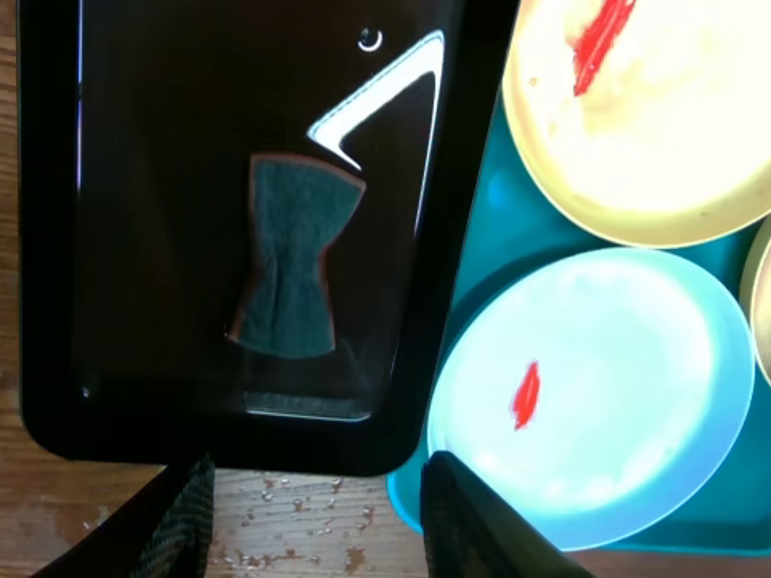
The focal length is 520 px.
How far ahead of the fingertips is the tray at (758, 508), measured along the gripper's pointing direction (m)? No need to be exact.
0.18 meters.
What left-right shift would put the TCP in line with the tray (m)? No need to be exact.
Estimate: 0.29 meters right.
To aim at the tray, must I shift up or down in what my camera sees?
Down in the wrist-cam view.
